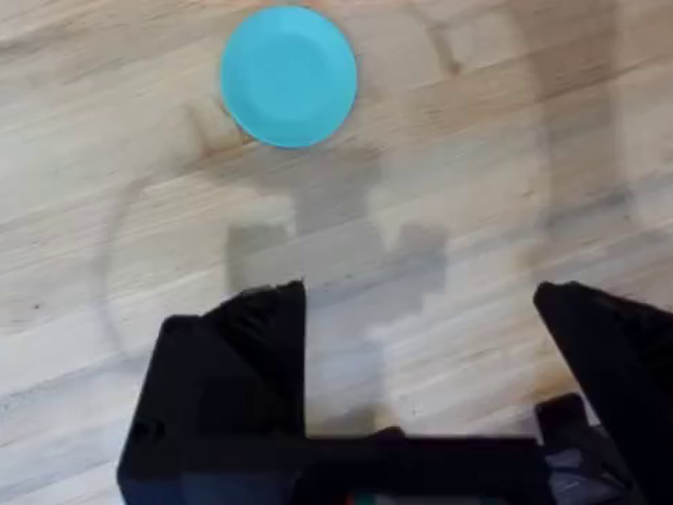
The estimated depth of the teal plate near 288,75 from the camera is 0.433 m.
Of the two, the spot at pixel 654,181 and the bench near 28,211, the farther is the spot at pixel 654,181.
In this image, the depth of the spot at pixel 499,132 is roughly 0.471 m.
